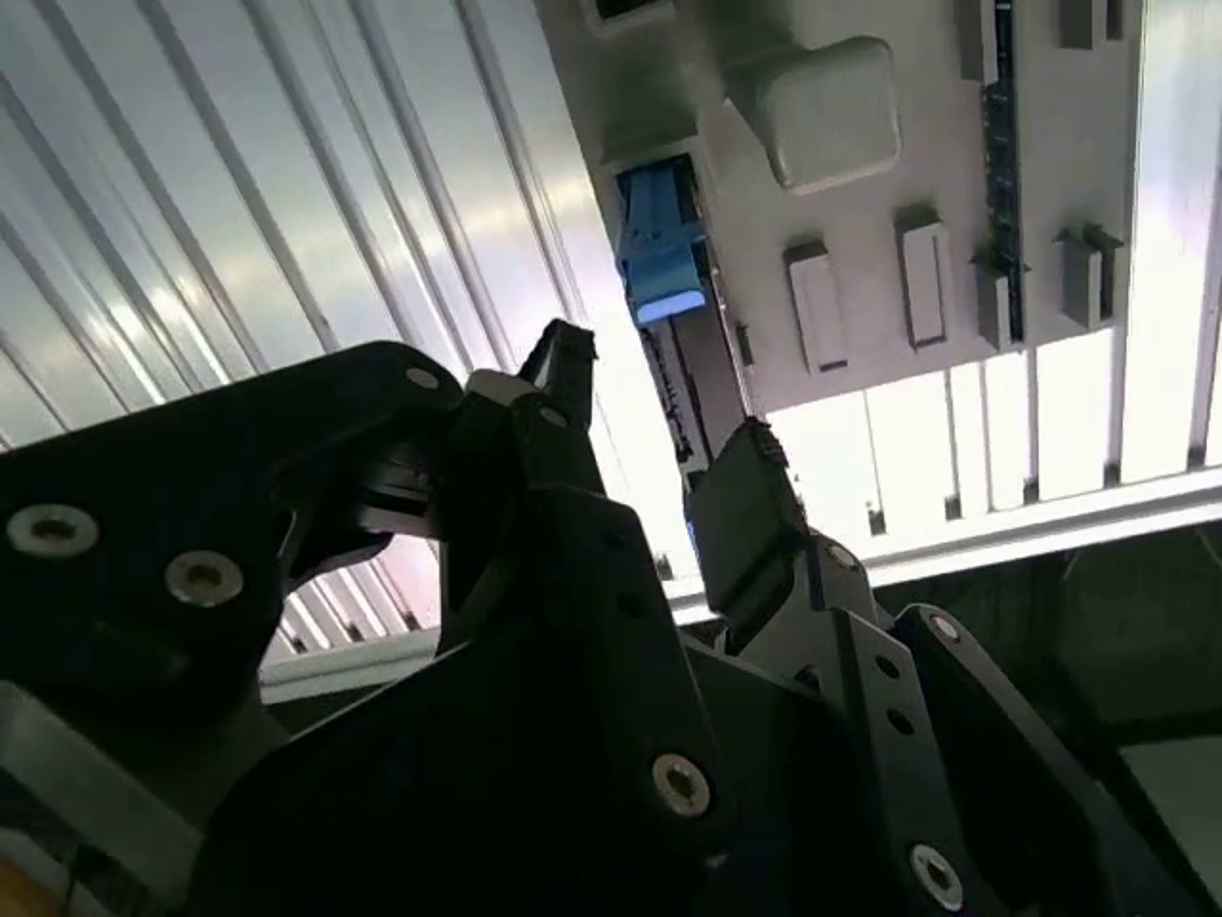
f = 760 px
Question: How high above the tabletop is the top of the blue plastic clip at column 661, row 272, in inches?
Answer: Its top is 6.6in up.

